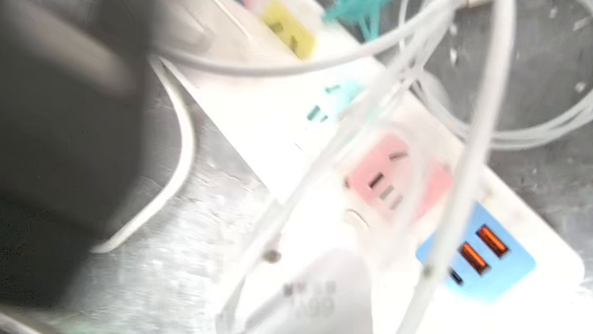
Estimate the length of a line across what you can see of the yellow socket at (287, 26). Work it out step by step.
Physical span ≈ 3.5 cm
Opposite edges: (265, 4), (313, 53)
Apparent span = √((313 − 265)² + (53 − 4)²) = 69 px
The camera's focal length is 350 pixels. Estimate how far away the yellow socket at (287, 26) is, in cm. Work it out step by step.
Depth = focal length × physical span / apparent span = 350 × 3.5 / 69 = 17.8 cm
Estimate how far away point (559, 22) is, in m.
0.157
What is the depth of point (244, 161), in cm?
21.4
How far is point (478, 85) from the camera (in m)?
0.168
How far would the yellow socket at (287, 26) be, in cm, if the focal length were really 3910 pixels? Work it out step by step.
Depth = focal length × physical span / apparent span = 3910 × 3.5 / 69 = 198.3 cm
